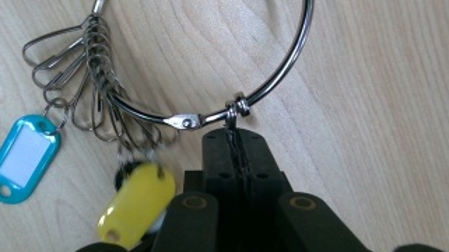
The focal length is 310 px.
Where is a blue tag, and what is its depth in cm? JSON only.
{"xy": [24, 160], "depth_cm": 13.9}
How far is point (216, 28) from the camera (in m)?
0.132
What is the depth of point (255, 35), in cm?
13.3
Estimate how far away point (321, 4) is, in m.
0.131
